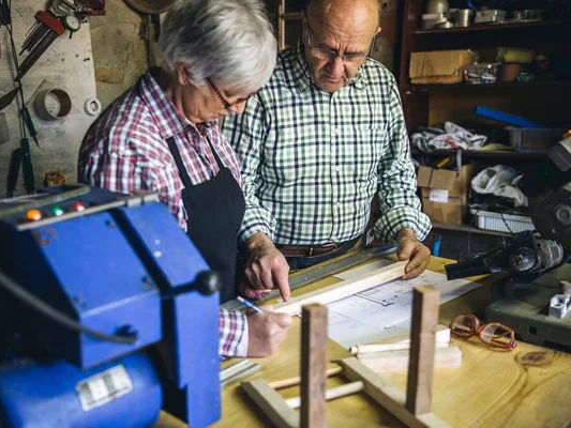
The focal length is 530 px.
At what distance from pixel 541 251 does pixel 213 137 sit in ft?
3.23

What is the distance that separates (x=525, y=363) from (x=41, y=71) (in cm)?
301

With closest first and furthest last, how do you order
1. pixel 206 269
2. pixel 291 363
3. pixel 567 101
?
pixel 206 269, pixel 291 363, pixel 567 101

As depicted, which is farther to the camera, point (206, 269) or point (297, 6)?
point (297, 6)

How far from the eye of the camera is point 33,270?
731mm

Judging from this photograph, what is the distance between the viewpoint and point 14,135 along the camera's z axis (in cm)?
308

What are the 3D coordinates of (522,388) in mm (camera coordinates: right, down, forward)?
(492, 364, 1112)

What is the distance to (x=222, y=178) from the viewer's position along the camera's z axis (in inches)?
60.9

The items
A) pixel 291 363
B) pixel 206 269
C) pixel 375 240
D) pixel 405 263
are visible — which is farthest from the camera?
pixel 375 240

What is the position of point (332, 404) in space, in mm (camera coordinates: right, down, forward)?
(92, 373, 1043)

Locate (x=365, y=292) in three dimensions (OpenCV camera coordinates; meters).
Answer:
(0.24, 0.24, 1.62)

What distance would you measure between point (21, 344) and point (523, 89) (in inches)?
155

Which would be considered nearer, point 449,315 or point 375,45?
point 449,315

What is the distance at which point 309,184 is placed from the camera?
6.94 ft

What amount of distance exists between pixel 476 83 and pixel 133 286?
3.49 meters

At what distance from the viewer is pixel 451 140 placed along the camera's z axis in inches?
151

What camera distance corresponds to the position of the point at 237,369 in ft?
3.80

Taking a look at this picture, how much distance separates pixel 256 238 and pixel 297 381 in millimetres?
730

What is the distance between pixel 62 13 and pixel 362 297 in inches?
102

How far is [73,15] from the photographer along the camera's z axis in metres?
3.16

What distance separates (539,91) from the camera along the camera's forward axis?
3.87 meters

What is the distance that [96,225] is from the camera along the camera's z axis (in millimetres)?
794

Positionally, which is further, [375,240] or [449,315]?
[375,240]
